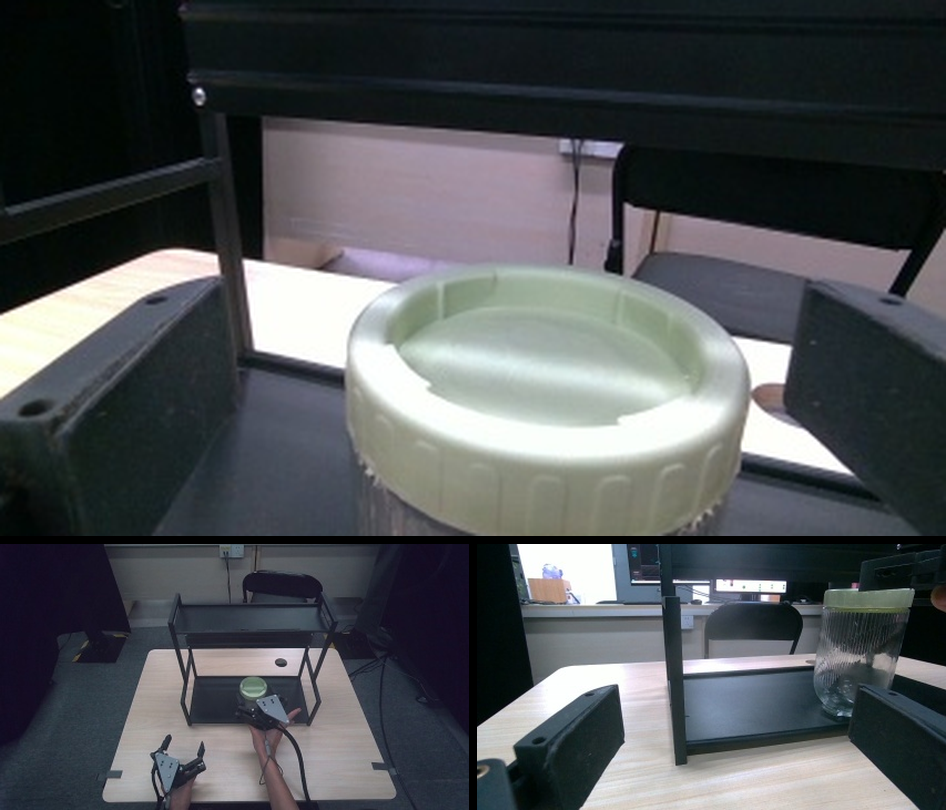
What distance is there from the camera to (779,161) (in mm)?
823

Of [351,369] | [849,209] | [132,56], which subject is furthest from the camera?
[132,56]

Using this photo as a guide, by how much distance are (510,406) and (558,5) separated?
17.6 centimetres

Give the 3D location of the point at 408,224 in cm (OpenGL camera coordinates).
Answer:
(-17.8, 11.9, -156.6)

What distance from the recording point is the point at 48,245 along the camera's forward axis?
1240 mm

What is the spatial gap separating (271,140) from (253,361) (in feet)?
4.58

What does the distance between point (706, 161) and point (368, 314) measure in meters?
0.85

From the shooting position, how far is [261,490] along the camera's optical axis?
0.26m

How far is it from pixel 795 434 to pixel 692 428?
290 millimetres

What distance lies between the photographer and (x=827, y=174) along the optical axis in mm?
805

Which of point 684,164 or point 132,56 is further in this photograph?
point 132,56

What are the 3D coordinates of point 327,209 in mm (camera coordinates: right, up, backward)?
(-417, 169, -1616)

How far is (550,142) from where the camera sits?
1401mm

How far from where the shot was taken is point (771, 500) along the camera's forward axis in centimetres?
26.3

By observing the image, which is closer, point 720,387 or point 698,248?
point 720,387

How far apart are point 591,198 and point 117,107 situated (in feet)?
3.90

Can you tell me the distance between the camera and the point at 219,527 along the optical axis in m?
0.24

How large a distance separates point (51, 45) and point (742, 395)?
153.5 centimetres

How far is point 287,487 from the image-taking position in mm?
261

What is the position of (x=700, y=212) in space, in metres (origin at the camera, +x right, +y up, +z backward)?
(0.358, 0.090, -0.910)

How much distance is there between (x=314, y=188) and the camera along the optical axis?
1.61 m

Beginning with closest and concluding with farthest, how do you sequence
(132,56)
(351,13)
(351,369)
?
(351,369)
(351,13)
(132,56)

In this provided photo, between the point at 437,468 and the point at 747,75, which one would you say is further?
the point at 747,75
